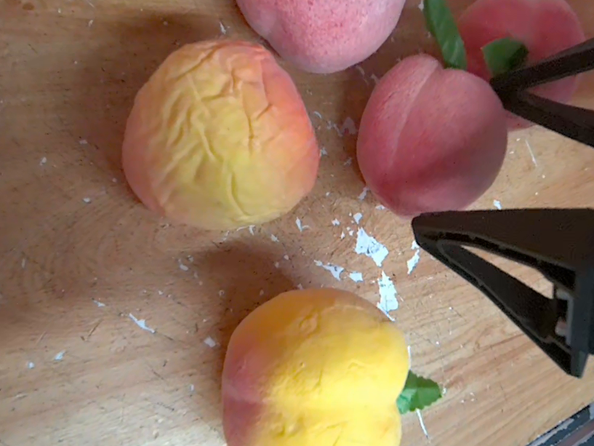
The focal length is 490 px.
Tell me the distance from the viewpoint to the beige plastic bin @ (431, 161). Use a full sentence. I can't find the beige plastic bin in this picture.
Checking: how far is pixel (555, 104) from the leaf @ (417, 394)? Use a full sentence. From pixel (555, 104) to the leaf @ (417, 394) it is 14.8 centimeters.
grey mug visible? No
